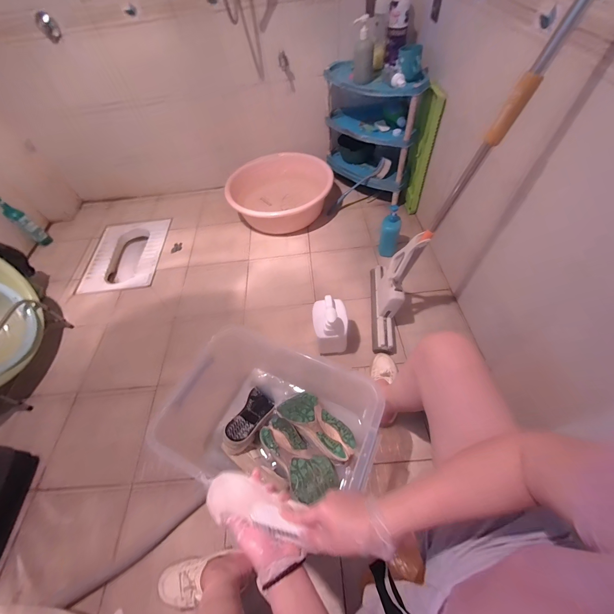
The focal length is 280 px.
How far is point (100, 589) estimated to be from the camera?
70.9 cm

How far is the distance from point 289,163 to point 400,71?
602 millimetres

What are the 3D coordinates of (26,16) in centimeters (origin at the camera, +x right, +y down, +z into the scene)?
(-109.2, -113.2, 109.3)

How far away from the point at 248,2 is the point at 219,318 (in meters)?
1.248

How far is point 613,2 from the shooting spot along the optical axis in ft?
1.536

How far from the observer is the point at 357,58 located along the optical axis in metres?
1.102

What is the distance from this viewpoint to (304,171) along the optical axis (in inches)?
56.98

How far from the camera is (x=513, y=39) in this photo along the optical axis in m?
0.698

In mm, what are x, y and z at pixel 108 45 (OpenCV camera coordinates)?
(-855, -1127, 1206)

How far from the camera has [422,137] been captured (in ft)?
3.892

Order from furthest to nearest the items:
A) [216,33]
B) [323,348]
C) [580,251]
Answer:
[216,33] > [323,348] > [580,251]

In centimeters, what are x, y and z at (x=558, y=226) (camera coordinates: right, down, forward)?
(59.9, -19.2, 66.7)

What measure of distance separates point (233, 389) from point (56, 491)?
572 millimetres

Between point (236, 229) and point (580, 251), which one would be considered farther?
point (236, 229)

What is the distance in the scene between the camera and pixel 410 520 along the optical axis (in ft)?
1.138

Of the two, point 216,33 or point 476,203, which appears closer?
point 476,203

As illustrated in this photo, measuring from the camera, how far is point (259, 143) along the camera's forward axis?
4.924 ft

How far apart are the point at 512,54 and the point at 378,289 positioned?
2.376 ft

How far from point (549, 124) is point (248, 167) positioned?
123.3 cm

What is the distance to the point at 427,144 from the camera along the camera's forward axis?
116.3 cm

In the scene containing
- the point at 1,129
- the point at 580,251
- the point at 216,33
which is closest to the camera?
the point at 580,251

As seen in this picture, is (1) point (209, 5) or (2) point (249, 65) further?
(2) point (249, 65)

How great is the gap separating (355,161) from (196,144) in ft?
2.895
